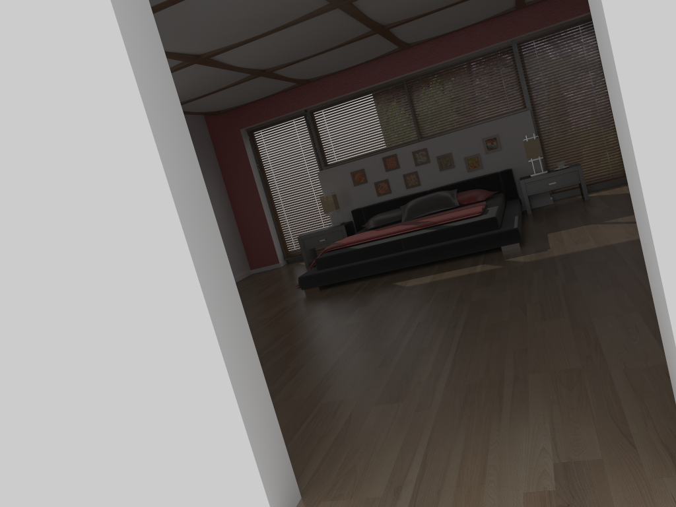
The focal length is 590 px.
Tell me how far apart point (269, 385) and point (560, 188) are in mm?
5545

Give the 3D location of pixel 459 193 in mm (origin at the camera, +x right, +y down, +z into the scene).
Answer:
(1484, -728, 7135)

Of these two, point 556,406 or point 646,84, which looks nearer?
point 646,84

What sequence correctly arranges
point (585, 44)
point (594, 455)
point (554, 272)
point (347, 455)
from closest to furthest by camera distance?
point (594, 455), point (347, 455), point (554, 272), point (585, 44)

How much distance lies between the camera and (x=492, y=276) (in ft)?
14.5

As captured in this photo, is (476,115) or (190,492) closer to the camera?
(190,492)

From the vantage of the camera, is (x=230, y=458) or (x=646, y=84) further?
(x=230, y=458)

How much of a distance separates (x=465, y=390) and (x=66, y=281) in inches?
64.6

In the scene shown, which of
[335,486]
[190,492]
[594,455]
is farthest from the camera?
[335,486]

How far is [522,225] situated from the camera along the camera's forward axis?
251 inches

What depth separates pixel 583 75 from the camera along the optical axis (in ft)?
23.6

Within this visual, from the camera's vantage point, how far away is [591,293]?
3364mm

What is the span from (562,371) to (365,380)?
979 mm

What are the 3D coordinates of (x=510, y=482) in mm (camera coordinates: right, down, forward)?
(524, 694, 1776)

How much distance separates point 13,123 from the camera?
182 cm

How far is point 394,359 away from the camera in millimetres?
3190

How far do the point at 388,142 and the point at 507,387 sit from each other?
6.01 m

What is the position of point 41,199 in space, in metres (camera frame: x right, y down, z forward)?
(-0.94, -0.17, 1.85)

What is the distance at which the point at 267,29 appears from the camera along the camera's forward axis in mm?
4807

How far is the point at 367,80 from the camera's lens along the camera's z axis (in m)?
7.82

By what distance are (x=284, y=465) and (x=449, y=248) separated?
370 cm

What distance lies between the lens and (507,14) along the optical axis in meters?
7.16

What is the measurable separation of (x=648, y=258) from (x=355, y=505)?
1.16 metres
